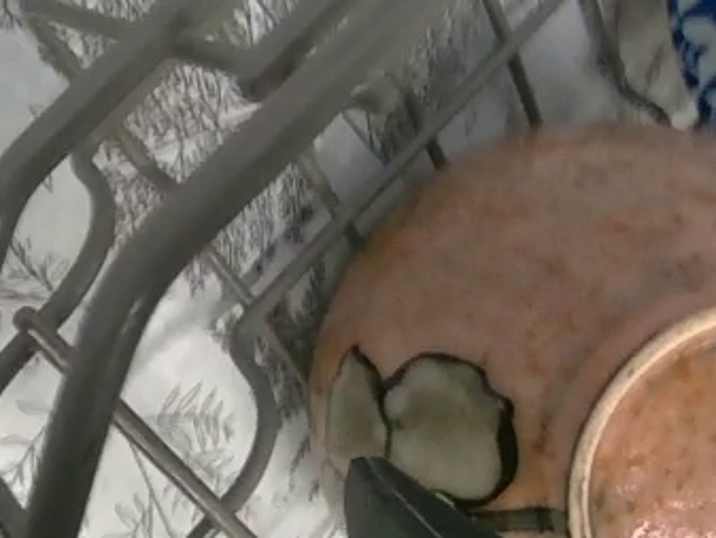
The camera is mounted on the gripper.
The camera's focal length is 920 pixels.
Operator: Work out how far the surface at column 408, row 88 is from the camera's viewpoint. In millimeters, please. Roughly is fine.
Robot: 219 millimetres.
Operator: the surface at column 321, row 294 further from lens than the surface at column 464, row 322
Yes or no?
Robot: Yes.
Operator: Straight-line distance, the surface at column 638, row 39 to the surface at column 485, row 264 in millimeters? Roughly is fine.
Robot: 127 millimetres.
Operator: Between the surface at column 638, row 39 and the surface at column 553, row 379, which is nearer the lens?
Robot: The surface at column 553, row 379.
